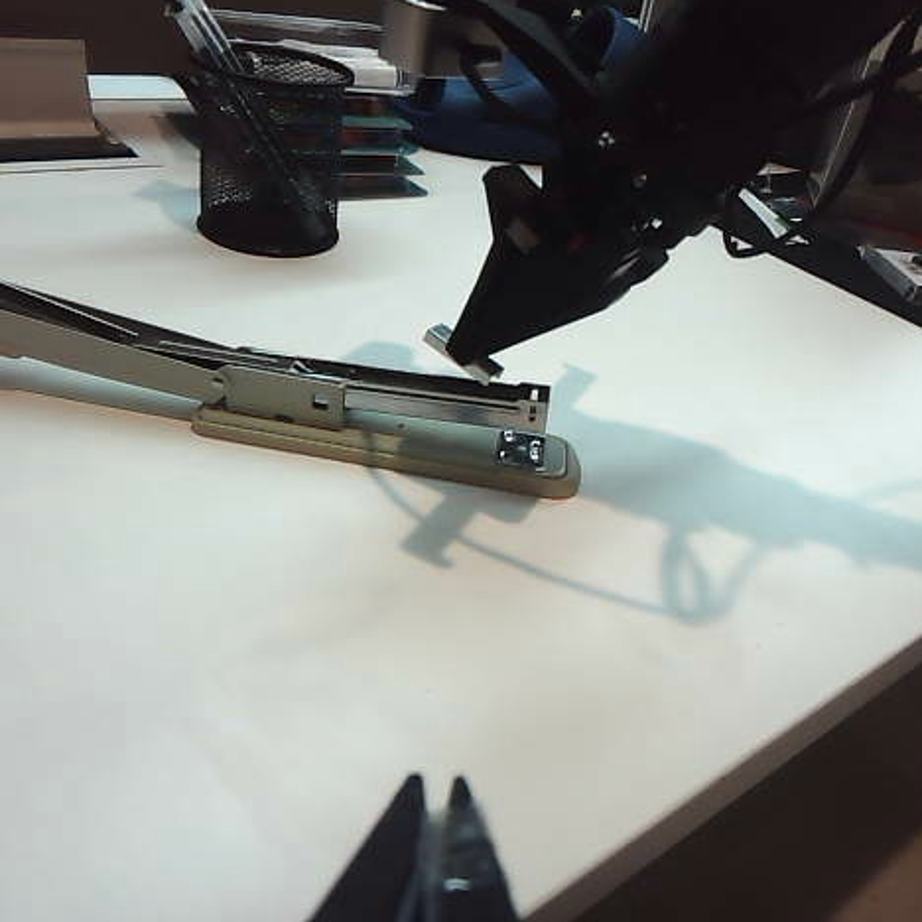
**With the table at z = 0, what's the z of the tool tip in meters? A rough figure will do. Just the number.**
0.14

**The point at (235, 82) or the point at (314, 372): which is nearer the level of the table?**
point at (314, 372)

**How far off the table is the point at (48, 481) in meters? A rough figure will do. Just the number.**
0.00

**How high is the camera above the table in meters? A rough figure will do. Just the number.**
0.22

